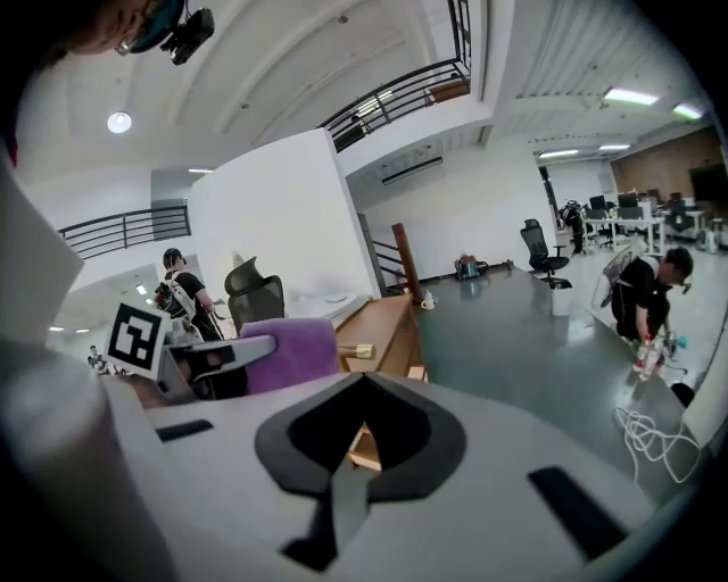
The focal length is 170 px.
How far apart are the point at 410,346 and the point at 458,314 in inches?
50.72

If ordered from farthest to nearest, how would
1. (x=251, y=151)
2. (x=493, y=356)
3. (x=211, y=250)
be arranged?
(x=211, y=250) → (x=251, y=151) → (x=493, y=356)

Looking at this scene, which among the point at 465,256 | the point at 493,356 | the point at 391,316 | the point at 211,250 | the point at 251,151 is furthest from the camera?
the point at 465,256

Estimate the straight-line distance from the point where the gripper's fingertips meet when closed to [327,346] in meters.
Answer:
0.13

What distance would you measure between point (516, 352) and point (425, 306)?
134.9 cm

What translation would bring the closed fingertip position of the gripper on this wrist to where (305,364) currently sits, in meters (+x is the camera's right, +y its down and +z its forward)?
(-0.076, 0.044, 0.103)

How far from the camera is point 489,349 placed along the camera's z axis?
108.8 cm

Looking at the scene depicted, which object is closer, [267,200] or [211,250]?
[267,200]

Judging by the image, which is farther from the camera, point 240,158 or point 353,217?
point 240,158

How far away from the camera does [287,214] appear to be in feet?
4.24

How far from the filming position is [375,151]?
6.720 ft

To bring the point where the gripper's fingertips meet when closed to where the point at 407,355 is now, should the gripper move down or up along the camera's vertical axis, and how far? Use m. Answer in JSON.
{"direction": "down", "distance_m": 0.236}

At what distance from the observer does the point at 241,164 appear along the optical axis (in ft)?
4.48

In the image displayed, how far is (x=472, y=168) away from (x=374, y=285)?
321.5cm

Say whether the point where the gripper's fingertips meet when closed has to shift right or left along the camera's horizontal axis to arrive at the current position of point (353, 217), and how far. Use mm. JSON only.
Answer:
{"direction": "left", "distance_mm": 92}

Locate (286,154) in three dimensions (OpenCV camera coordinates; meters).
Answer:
(-0.681, -1.150, 1.122)

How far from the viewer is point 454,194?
2.81 metres

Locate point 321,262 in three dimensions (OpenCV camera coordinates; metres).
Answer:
(-0.358, -0.226, 1.287)

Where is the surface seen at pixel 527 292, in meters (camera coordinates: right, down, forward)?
(1.906, 0.019, 1.600)

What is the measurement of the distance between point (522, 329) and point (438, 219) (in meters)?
2.63

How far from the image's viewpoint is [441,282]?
125.85 inches

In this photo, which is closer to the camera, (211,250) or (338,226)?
(338,226)

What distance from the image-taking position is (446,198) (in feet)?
9.49

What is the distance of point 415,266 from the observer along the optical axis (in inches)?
141.53

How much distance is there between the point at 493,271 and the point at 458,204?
4.698 feet

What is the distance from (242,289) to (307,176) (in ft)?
3.06

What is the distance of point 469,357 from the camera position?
110.3cm
